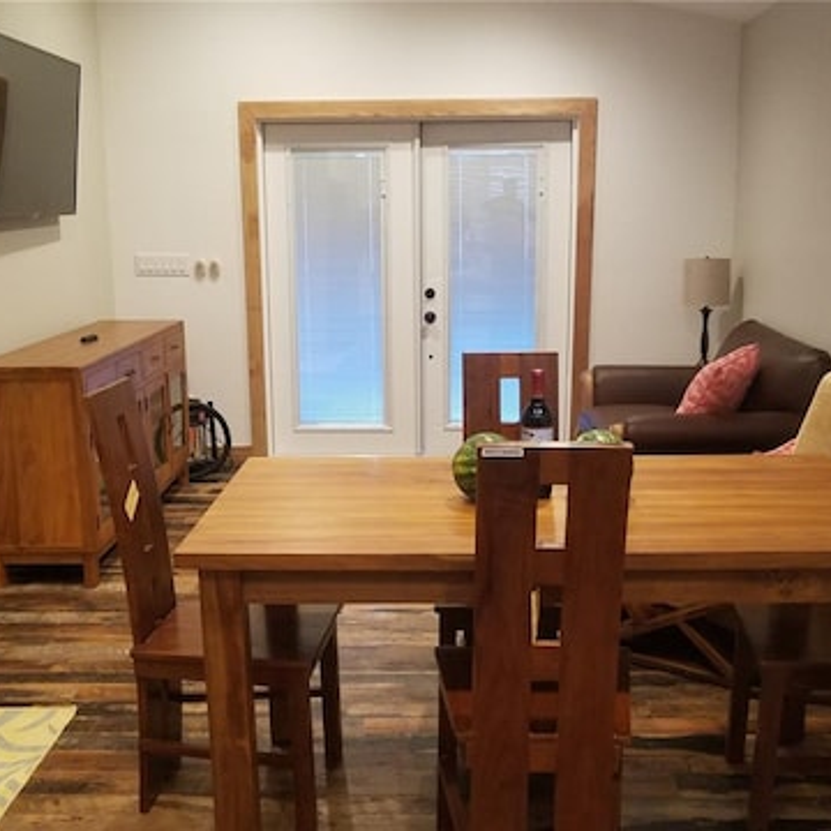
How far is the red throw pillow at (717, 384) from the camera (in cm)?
416.8
